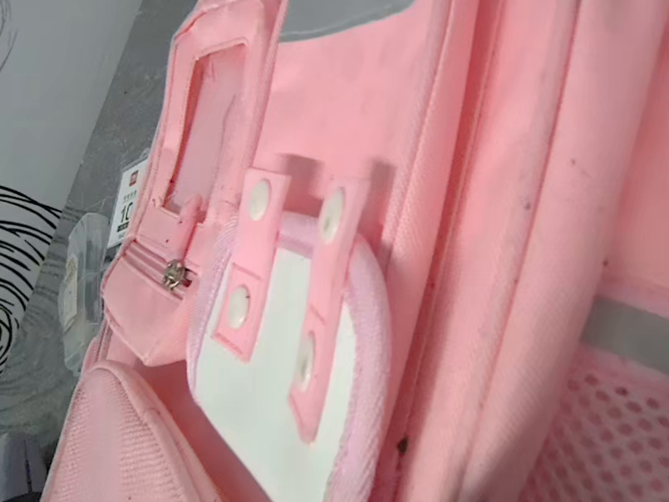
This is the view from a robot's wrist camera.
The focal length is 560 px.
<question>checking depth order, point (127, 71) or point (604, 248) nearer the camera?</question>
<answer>point (604, 248)</answer>
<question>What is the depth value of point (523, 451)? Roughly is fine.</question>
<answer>9 centimeters</answer>
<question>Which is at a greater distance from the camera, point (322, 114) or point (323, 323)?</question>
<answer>point (322, 114)</answer>
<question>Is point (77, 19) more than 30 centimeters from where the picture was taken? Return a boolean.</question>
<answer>true</answer>
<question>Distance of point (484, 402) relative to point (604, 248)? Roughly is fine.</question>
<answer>3 centimeters</answer>
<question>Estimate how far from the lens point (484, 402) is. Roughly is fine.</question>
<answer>10 centimeters</answer>
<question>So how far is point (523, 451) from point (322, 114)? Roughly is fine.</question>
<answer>11 centimeters</answer>
